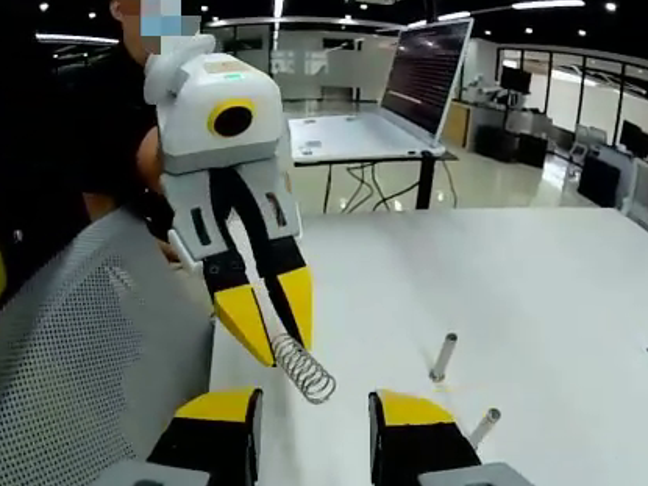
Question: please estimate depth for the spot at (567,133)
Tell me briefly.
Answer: Measured from the camera, the spot at (567,133) is 4.15 m away.

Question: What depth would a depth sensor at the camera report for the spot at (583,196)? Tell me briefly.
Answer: The estimated depth of the spot at (583,196) from the camera is 3.40 m.

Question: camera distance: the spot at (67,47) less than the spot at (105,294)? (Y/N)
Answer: N

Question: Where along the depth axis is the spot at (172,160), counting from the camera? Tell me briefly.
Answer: In camera coordinates, the spot at (172,160) has a depth of 0.18 m.

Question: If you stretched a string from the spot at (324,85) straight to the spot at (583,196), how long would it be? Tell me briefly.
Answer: From the spot at (324,85) to the spot at (583,196) it is 4.51 m.

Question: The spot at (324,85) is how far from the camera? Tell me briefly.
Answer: In this image, the depth of the spot at (324,85) is roughly 5.36 m.

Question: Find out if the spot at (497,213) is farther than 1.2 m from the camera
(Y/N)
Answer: N

